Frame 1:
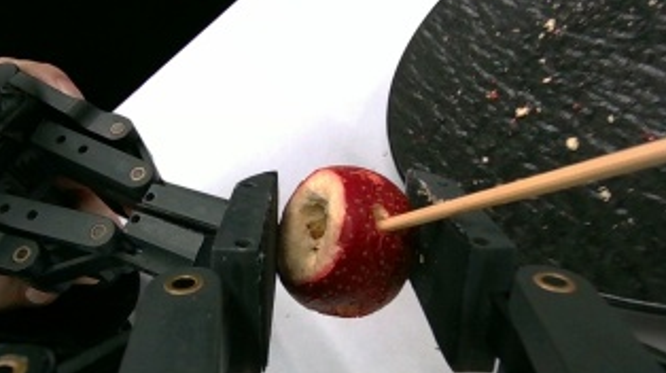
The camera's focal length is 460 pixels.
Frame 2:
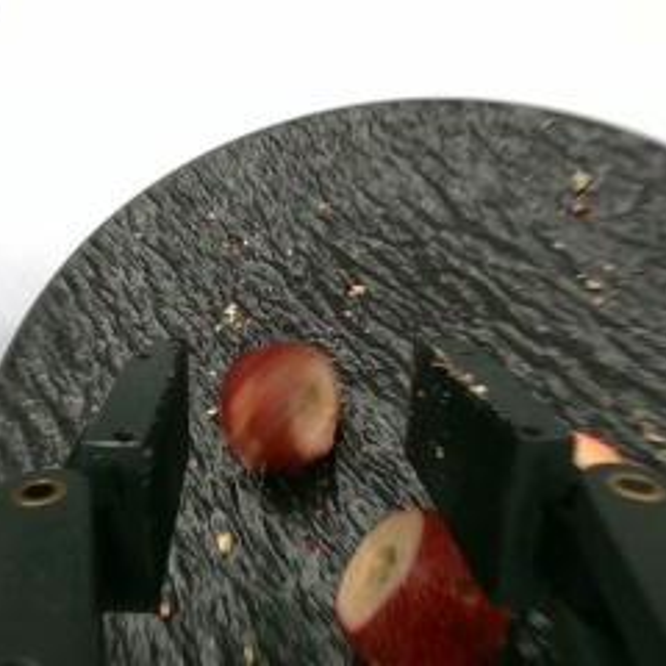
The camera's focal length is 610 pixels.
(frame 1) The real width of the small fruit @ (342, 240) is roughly 1 in.
